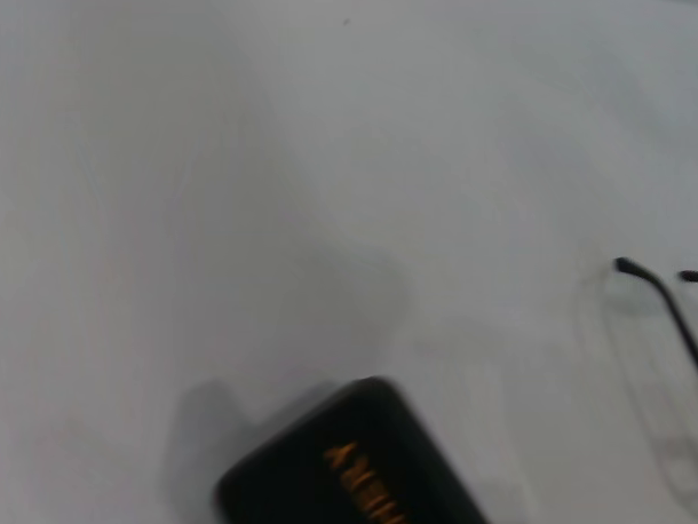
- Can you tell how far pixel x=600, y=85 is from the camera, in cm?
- 39.4 centimetres.
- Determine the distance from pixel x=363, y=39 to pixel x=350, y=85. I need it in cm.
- 2.9 centimetres.
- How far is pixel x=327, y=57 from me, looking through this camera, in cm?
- 32.2 centimetres.
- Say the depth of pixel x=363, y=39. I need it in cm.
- 33.5 centimetres.
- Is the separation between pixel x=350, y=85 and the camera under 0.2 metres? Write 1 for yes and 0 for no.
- 0
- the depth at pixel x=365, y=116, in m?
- 0.318 metres.
